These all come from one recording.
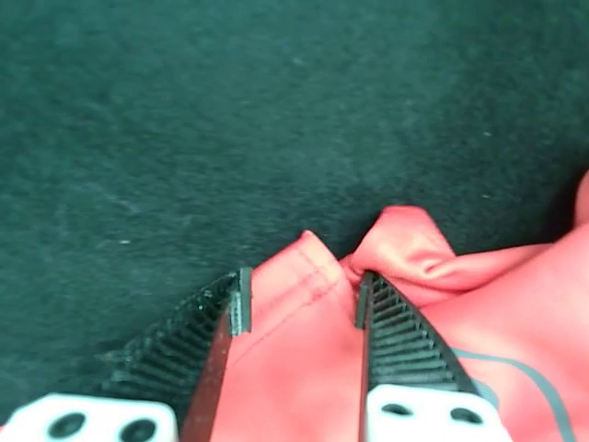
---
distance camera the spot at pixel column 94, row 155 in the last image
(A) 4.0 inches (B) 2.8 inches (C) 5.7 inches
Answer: C
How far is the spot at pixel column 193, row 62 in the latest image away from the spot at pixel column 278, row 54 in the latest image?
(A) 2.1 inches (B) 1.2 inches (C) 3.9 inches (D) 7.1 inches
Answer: B
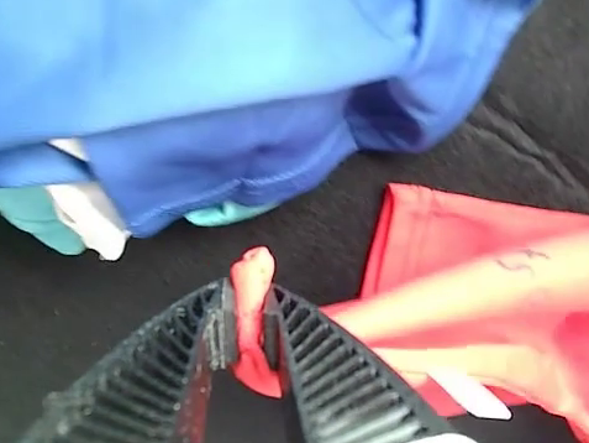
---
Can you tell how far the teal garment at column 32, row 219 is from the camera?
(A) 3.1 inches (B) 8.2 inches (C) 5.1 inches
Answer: B
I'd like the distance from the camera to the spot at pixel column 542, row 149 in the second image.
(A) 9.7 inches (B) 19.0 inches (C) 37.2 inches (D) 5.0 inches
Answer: A
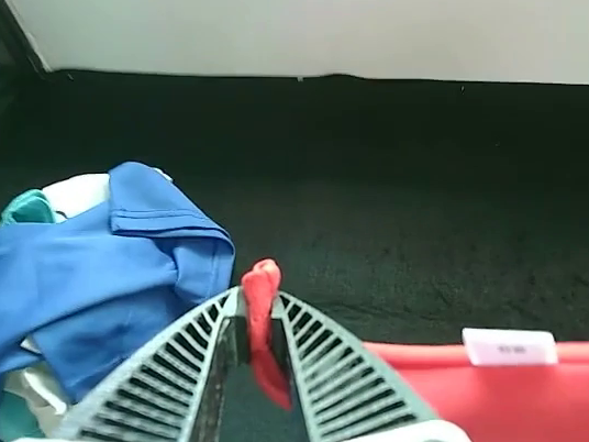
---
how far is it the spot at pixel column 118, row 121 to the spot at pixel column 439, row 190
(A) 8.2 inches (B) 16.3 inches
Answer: B
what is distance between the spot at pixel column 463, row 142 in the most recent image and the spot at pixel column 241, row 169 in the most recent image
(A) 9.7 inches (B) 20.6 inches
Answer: A
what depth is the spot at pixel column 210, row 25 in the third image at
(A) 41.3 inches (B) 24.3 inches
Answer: B
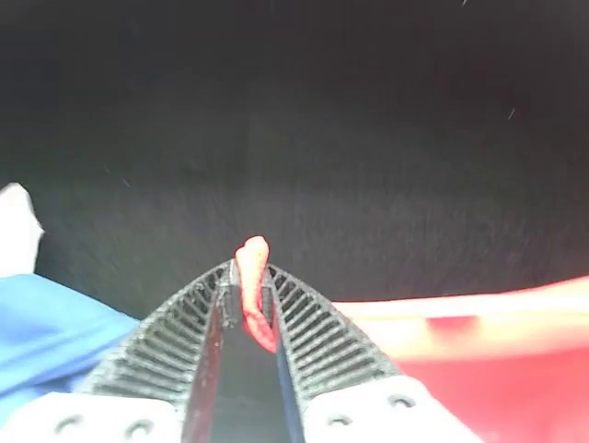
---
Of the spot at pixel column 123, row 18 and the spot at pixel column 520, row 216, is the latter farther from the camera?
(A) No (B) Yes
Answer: A
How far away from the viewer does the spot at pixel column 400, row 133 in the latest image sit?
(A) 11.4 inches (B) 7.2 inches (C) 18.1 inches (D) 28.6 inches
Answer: A
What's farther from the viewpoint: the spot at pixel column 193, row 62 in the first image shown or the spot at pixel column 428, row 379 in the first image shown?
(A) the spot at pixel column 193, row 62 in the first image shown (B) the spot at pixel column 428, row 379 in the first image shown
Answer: A
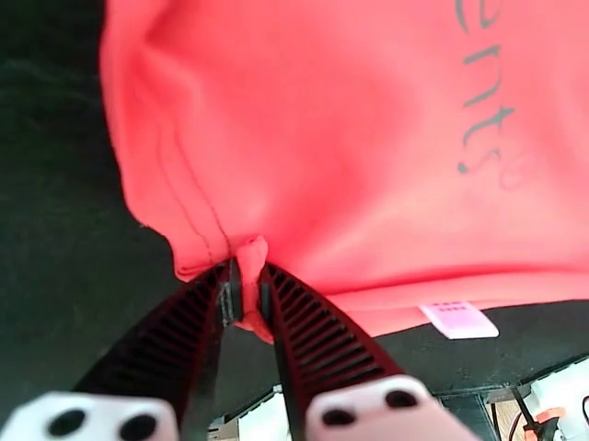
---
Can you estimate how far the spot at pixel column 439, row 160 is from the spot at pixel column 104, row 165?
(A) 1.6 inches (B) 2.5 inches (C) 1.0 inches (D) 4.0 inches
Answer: D
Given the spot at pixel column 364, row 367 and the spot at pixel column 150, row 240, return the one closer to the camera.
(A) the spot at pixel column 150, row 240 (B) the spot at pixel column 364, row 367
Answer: B
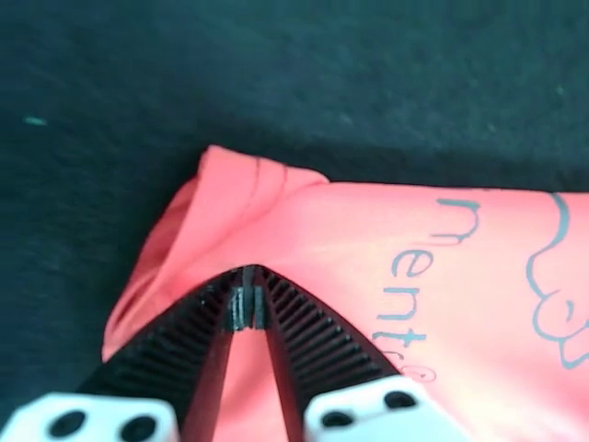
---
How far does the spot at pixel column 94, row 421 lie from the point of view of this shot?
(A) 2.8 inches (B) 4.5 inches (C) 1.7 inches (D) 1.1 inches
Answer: A
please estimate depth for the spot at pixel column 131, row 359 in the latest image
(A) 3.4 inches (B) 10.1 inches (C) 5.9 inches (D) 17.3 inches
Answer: A
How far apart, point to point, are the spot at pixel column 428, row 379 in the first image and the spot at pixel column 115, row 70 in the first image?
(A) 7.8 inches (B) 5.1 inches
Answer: B
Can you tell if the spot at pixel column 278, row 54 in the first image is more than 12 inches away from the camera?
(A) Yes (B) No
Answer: B
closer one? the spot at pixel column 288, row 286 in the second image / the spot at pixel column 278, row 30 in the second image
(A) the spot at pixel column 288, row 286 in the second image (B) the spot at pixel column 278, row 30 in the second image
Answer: B
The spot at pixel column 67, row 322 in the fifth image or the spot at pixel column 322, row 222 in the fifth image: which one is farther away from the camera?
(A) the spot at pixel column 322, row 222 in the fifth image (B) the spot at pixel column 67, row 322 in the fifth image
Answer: B
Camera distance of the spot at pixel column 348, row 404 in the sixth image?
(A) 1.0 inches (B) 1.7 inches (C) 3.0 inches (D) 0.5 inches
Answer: C
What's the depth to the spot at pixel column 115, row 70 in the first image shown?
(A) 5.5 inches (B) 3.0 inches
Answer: A
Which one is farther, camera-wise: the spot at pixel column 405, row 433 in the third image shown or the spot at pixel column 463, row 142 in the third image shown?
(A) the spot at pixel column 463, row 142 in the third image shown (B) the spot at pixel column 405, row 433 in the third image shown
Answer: A
